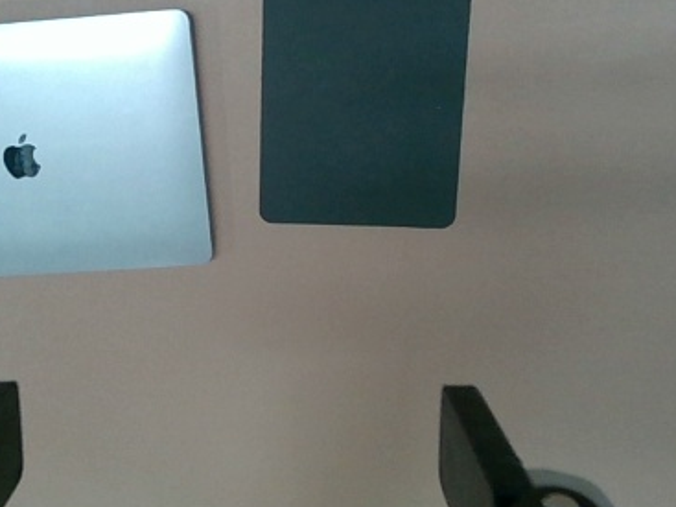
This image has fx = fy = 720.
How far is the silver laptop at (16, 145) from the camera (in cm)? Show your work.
Real span ≈ 21.0 cm
Edge pixels: (6, 25), (27, 273)
Span in pixels = sqrt((27 - 6)^2 + (273 - 25)^2) = 249 px
Depth = focal length * real span / span in pixels = 720 * 21.0 / 249 = 60.7 cm
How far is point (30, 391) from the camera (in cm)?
64.4
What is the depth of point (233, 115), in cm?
58.7
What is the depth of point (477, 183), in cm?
59.4
